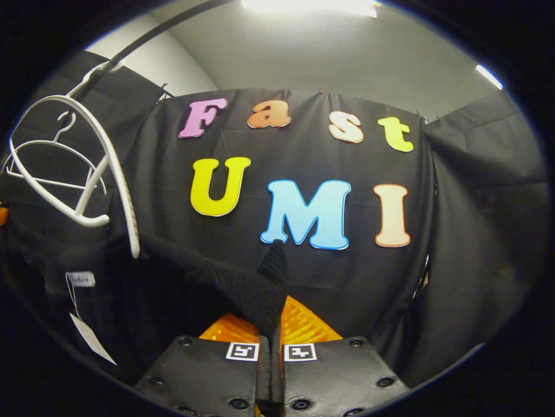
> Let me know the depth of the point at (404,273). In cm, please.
59.1 centimeters
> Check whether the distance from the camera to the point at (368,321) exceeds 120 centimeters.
no
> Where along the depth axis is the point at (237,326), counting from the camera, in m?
0.083 meters
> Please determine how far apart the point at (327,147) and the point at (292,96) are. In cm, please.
43.0 centimeters
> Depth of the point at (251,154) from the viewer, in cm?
80.6 centimeters
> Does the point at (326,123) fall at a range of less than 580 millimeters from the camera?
no
